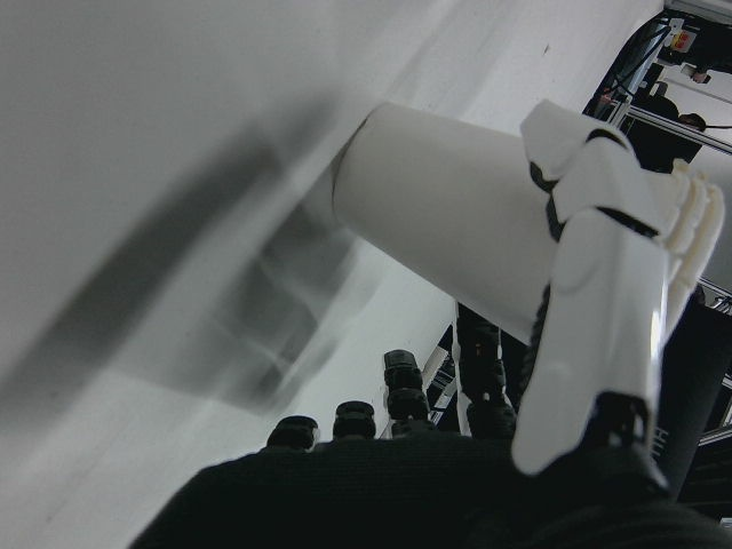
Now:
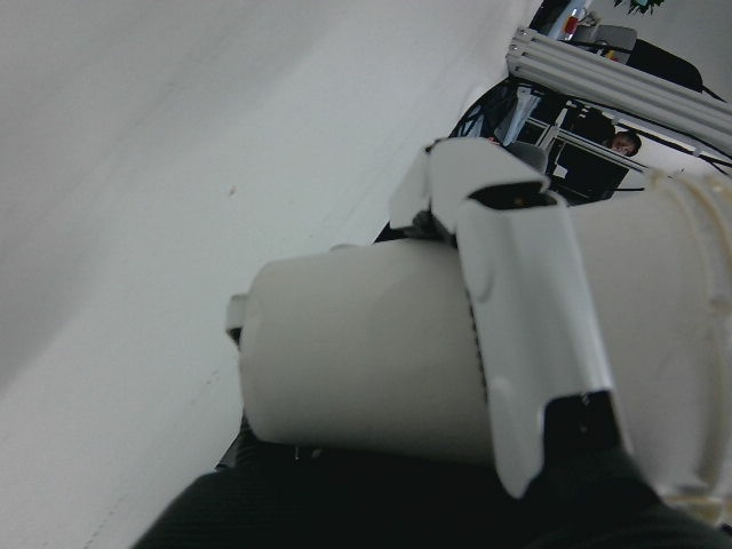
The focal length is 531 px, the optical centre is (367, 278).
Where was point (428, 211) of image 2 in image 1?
on the gripper
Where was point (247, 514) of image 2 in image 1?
on the gripper
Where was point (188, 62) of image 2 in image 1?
out of view
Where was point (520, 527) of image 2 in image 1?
on the gripper
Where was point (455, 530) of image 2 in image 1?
on the gripper
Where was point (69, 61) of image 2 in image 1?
out of view
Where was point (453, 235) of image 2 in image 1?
on the gripper
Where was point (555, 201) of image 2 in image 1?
on the gripper
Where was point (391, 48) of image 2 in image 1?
out of view
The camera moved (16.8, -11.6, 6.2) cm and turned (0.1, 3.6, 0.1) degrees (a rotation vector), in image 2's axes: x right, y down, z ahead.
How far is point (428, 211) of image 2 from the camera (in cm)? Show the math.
Match in image 1: it moves with the camera, so can't triangulate
Estimated depth ≈ 10.3 cm
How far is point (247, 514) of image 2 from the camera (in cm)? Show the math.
Match in image 1: it moves with the camera, so can't triangulate
Estimated depth ≈ 8.7 cm
